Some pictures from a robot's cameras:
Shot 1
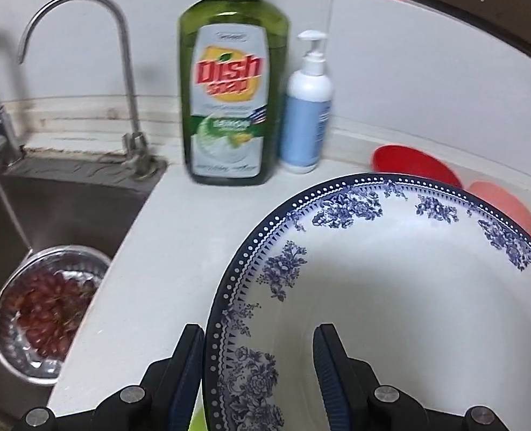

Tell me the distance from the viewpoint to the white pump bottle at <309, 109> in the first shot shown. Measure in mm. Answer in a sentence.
It's roughly 361 mm from the lens.
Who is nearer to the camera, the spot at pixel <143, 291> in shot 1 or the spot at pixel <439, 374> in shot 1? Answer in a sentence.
The spot at pixel <439, 374> in shot 1 is closer to the camera.
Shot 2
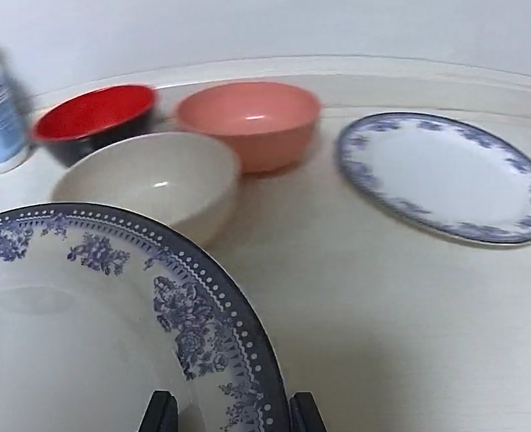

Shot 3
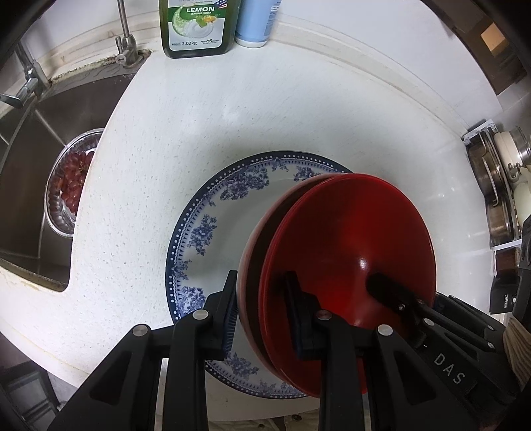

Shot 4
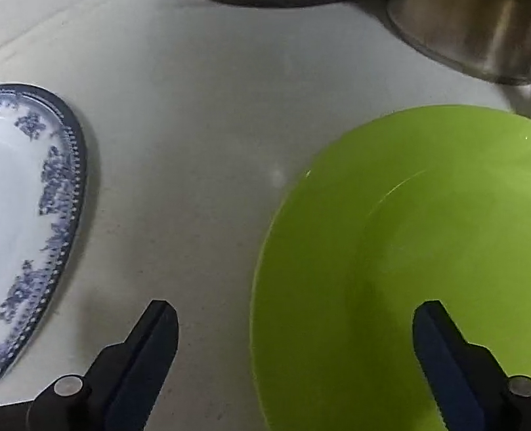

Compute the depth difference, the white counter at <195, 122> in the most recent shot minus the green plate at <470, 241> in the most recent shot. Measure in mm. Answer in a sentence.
My estimate is 49 mm.
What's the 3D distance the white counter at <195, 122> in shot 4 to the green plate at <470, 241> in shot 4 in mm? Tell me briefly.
148 mm
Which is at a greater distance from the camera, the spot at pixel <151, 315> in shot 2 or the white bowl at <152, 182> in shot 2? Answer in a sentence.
The white bowl at <152, 182> in shot 2 is further away.
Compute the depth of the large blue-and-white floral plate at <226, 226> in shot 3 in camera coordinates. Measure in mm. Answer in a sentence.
The large blue-and-white floral plate at <226, 226> in shot 3 sits about 152 mm away.
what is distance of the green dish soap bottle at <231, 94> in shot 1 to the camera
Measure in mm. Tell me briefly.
309 mm from the camera.
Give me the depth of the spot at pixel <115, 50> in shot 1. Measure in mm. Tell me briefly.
Maybe 398 mm.
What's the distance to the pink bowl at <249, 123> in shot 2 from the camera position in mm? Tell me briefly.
Close to 395 mm.
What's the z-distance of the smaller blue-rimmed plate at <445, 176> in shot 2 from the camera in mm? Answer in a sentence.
The depth is 354 mm.
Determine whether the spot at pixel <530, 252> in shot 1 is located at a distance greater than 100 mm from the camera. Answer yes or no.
yes
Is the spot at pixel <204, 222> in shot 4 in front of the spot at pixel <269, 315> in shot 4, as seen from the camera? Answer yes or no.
no
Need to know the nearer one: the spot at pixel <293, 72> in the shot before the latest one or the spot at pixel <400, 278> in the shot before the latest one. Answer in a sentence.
That's the spot at pixel <400, 278> in the shot before the latest one.
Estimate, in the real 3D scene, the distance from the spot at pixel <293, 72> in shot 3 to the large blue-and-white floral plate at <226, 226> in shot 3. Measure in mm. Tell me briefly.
Around 260 mm.
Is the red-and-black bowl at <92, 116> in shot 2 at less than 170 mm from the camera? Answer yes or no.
no
